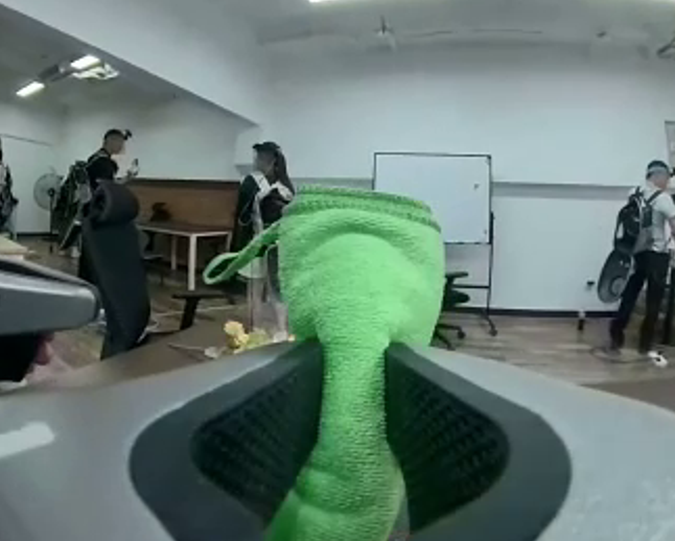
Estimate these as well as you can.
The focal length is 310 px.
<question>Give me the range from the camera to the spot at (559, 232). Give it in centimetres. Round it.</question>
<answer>About 279 centimetres</answer>
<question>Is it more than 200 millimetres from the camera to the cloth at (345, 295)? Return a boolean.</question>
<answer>False</answer>
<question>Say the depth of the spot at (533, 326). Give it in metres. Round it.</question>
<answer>About 2.78 metres</answer>
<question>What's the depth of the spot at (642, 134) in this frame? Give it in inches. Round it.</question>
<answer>About 87 inches</answer>
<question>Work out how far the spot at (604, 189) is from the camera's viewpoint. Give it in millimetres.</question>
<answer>About 2526 millimetres</answer>
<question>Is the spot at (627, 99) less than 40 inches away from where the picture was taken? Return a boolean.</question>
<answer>False</answer>
